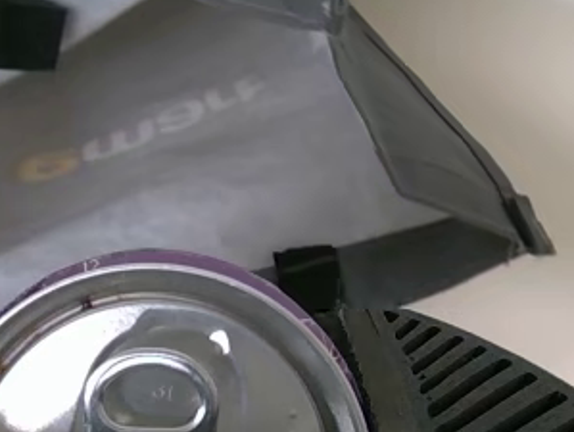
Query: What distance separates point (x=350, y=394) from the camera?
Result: Roughly 92 mm.
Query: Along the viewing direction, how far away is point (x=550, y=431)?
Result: Roughly 84 mm.
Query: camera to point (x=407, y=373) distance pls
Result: Roughly 98 mm.
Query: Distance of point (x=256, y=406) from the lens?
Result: Roughly 91 mm.
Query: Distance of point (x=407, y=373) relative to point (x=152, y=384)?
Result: Roughly 33 mm.
